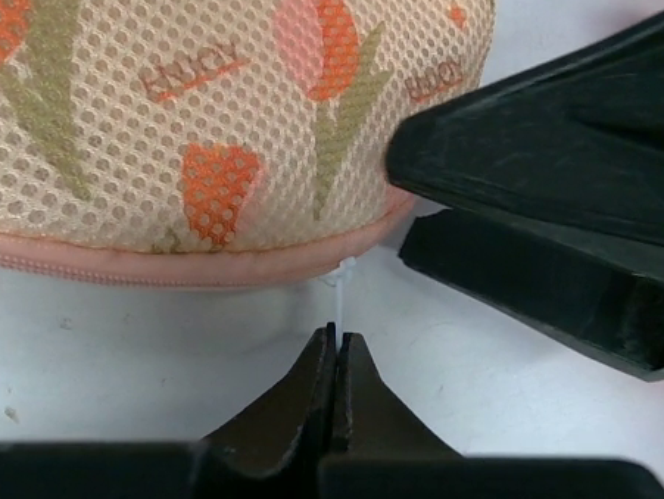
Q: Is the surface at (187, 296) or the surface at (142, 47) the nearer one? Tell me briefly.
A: Should be the surface at (142, 47).
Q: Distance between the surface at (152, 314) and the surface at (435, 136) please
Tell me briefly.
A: That's roughly 0.090 m.
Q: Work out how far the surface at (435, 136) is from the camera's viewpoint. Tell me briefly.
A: About 0.107 m from the camera.
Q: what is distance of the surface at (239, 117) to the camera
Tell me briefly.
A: About 0.117 m.
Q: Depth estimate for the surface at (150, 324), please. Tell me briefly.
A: About 0.154 m from the camera.
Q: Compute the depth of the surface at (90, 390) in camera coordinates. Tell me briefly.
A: About 0.147 m.
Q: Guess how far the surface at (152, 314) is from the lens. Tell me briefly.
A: The camera is 0.154 m from the surface at (152, 314).
